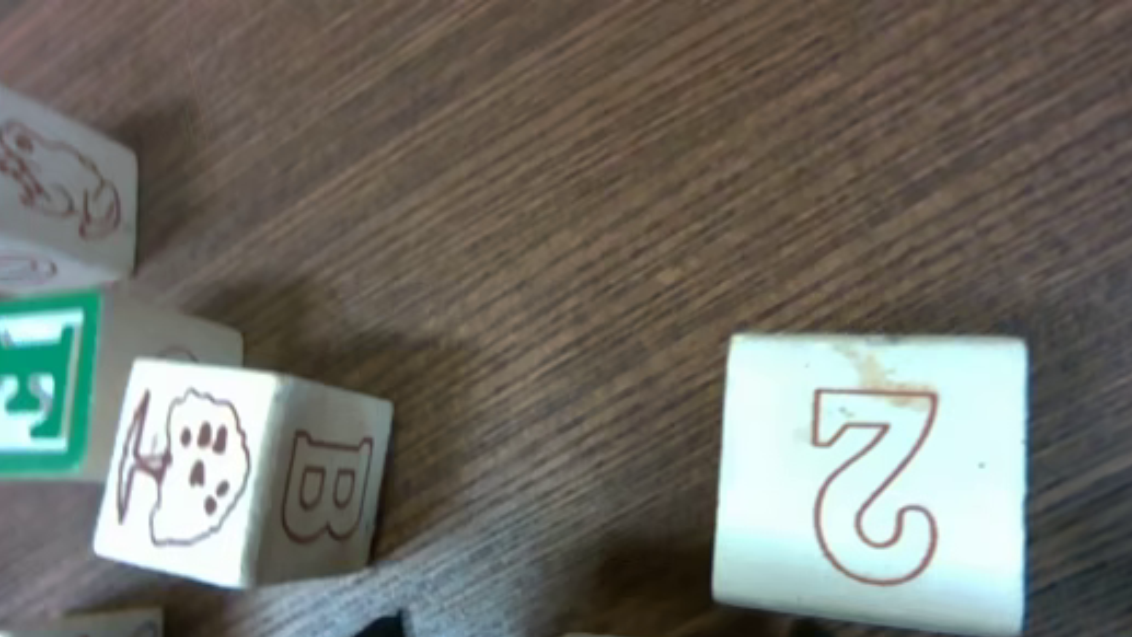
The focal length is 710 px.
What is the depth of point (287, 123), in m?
0.15
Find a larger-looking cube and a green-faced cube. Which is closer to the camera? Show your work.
Larger-looking cube: at (874, 425), depth ~ 7.6 cm
Green-faced cube: at (58, 342), depth ~ 11.7 cm
Compare the depths: 7.6 < 11.7
Answer: larger-looking cube
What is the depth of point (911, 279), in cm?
10.6
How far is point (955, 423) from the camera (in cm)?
7.4
